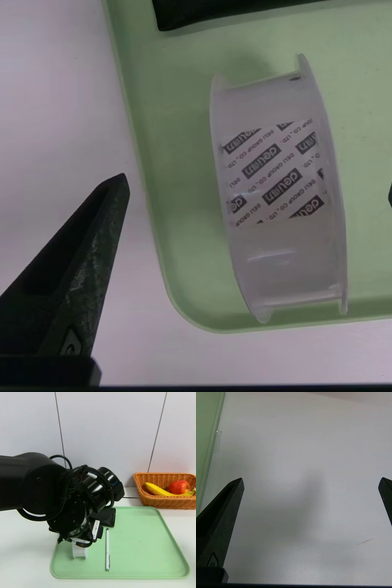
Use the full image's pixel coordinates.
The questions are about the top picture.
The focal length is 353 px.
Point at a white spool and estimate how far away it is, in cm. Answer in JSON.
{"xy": [279, 199], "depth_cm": 10.8}
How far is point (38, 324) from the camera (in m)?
0.067
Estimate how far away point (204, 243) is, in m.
0.217
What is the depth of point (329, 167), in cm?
10.5
